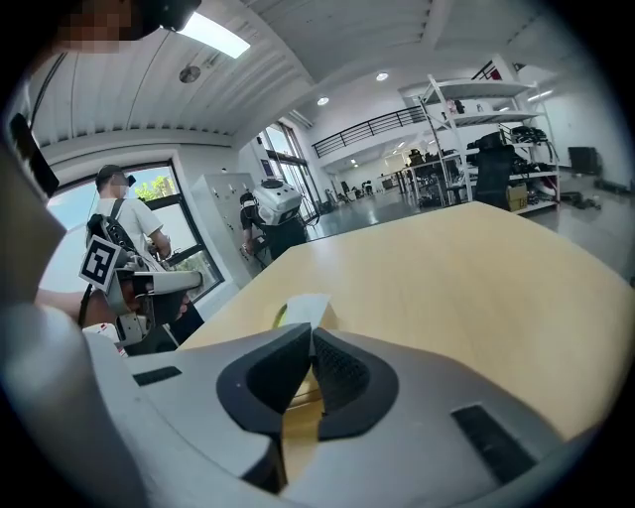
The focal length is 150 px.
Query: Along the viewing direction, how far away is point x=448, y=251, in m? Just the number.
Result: 0.287
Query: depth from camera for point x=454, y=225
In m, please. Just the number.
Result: 0.373
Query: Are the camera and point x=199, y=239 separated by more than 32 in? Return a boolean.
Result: true
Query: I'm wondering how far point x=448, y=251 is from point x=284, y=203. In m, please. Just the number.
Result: 1.050
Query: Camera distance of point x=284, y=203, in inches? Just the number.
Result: 43.2
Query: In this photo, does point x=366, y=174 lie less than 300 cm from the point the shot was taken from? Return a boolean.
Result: false
